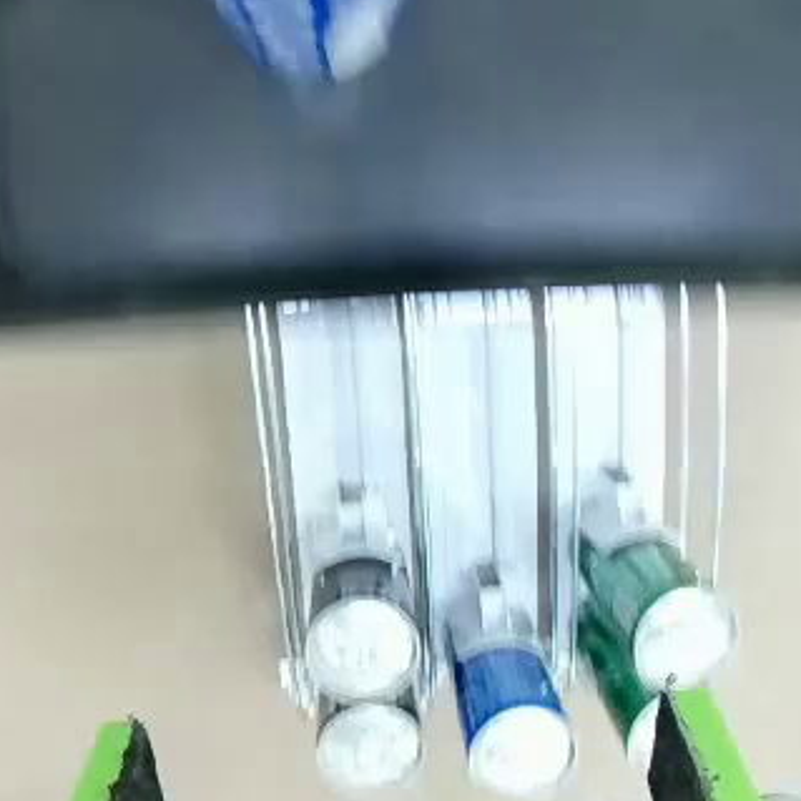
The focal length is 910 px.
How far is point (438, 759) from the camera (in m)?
0.57
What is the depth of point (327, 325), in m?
0.48
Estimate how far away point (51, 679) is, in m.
0.55
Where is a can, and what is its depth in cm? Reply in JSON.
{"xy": [367, 744], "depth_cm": 42.1}
